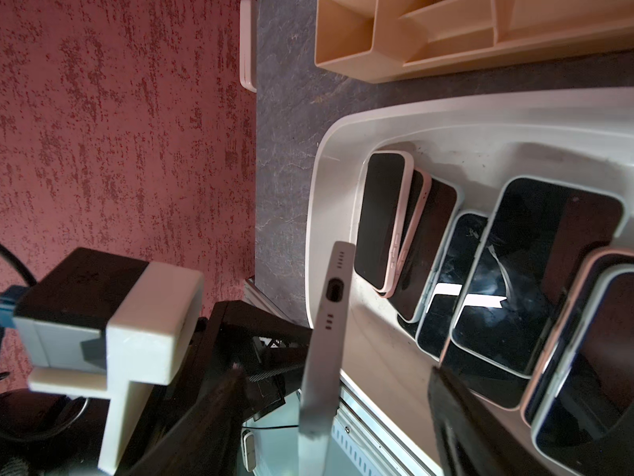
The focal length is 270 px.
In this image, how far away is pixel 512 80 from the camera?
0.218 m

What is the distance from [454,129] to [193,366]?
0.262 meters

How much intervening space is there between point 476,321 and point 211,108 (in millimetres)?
646

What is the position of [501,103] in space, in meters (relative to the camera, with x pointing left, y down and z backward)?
(-0.118, -0.080, -0.162)

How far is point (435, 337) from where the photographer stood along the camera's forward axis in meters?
0.273

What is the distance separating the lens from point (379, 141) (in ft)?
1.023

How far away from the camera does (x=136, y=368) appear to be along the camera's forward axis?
105 millimetres

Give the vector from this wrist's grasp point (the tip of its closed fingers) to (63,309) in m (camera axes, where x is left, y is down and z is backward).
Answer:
(0.092, -0.026, -0.001)

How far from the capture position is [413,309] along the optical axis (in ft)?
0.955

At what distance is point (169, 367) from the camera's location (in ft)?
0.344

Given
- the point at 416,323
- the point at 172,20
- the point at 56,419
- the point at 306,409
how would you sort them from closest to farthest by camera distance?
the point at 306,409, the point at 56,419, the point at 416,323, the point at 172,20

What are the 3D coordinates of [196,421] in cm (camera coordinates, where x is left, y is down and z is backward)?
(3.1, 4.4, -7.2)

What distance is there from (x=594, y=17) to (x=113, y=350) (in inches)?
12.07

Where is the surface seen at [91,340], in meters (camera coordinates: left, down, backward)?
(0.078, 0.033, -0.098)

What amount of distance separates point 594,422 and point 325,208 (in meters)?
0.302

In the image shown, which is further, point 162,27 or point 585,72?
point 162,27

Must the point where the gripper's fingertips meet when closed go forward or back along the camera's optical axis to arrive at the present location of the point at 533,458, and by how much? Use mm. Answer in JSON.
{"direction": "back", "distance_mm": 39}

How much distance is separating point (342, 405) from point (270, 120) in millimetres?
527

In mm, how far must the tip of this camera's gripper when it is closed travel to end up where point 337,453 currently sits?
512

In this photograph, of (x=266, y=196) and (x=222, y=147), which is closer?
(x=266, y=196)

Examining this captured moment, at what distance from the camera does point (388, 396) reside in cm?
29.4

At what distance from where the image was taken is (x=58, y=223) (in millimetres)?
528

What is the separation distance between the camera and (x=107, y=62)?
507 millimetres

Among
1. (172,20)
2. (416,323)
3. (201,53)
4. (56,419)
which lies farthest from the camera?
(201,53)

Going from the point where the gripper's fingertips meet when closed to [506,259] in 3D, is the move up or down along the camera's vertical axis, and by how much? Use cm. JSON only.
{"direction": "up", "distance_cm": 3.3}

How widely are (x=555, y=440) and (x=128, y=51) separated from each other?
0.783 meters

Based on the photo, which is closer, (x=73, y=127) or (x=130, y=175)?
(x=73, y=127)
